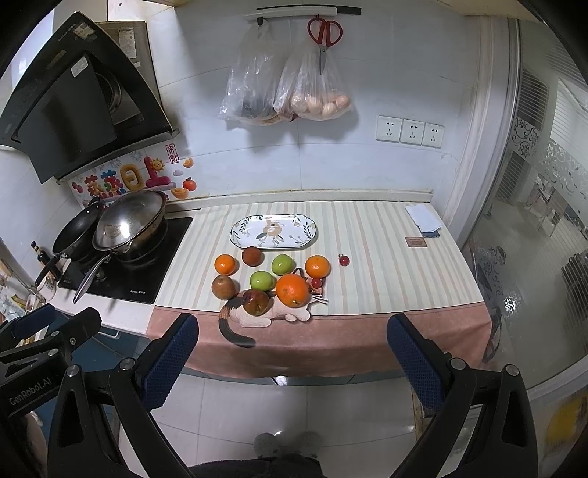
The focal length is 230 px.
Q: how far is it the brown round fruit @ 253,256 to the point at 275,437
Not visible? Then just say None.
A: 98 centimetres.
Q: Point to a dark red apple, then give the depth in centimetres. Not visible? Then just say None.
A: 255,301, 52 centimetres
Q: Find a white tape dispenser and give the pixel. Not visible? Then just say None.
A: None
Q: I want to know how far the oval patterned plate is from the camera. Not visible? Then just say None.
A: 73 centimetres.
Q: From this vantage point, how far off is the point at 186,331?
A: 10 centimetres.
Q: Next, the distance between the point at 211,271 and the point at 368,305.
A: 46 centimetres.
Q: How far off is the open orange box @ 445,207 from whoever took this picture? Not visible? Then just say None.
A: None
